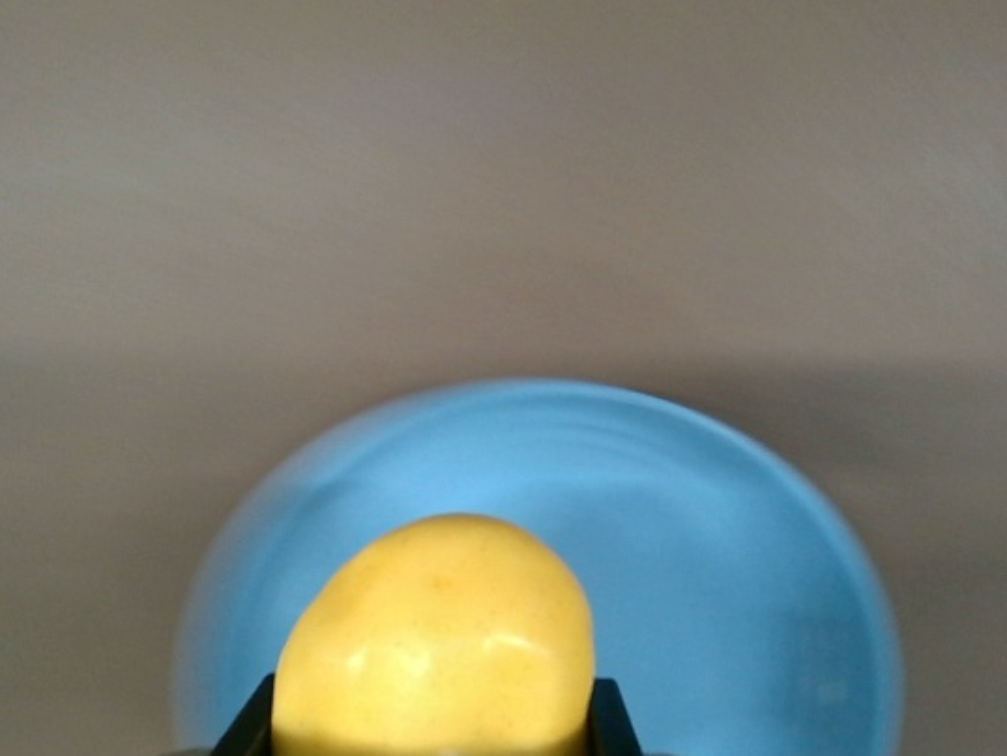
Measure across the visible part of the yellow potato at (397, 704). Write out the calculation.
Real size ≈ 5.8 cm
Edges: (274, 704), (586, 704)
Apparent size = 586 − 274 = 312 px
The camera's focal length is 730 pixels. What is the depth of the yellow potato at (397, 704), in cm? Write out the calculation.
Distance = focal length × real size / apparent size = 730 × 5.8 / 312 = 13.6 cm
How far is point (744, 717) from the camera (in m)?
0.22
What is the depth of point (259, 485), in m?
0.22
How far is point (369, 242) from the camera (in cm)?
20.6
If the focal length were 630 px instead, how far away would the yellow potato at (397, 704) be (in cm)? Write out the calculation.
Distance = focal length × real size / apparent size = 630 × 5.8 / 312 = 11.7 cm
